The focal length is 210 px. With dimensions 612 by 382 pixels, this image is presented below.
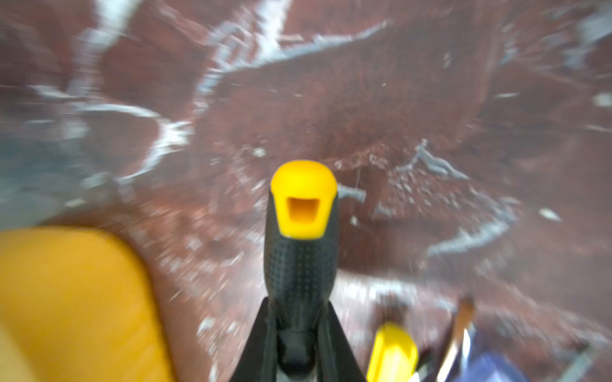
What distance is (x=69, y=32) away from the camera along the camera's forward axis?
0.392ft

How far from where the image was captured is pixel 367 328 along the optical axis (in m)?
0.116

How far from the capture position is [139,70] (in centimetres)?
11.4

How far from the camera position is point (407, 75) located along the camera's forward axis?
0.283 feet

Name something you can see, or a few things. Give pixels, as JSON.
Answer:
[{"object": "black-and-yellow screwdriver", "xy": [300, 258]}]

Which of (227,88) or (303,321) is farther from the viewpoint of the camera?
(227,88)

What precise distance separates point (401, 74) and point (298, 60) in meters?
0.043

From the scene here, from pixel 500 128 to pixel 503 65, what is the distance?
21mm

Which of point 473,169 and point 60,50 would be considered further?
point 60,50

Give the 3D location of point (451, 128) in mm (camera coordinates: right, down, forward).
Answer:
(61, -23, 87)

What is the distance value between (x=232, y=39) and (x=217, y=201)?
0.249 ft

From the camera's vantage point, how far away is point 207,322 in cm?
14.4

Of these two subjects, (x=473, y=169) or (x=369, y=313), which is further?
(x=369, y=313)

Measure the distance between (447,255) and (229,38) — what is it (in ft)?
0.449

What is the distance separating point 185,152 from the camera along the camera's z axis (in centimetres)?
11.9

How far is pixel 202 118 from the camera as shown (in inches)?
4.40

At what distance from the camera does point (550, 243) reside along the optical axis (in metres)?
0.087

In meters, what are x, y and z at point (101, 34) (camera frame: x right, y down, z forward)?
(-0.107, -0.077, 0.115)
